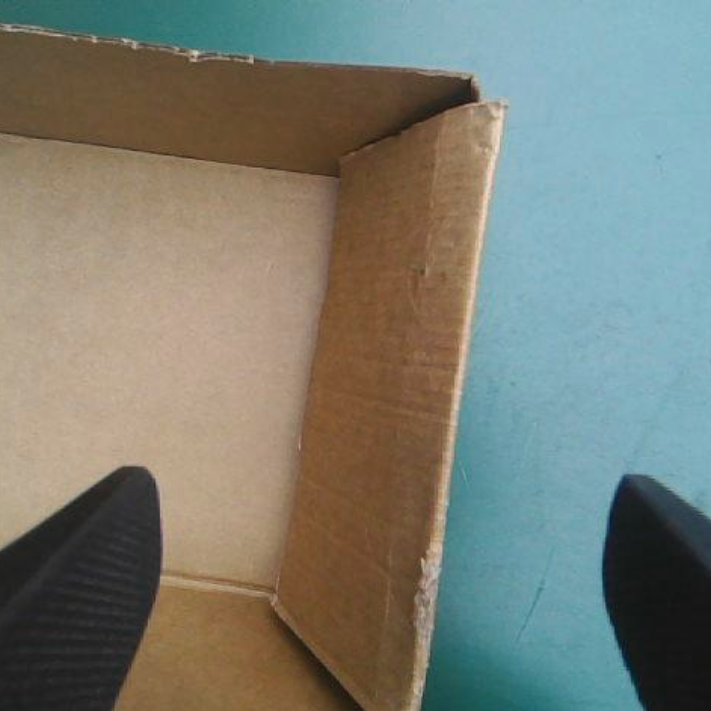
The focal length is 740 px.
Centering the tool tip on the box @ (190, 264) calls for a sideways translation of 7.9 centimetres left.
The along-axis distance from the fingertips to the box works out to 19.8 centimetres.
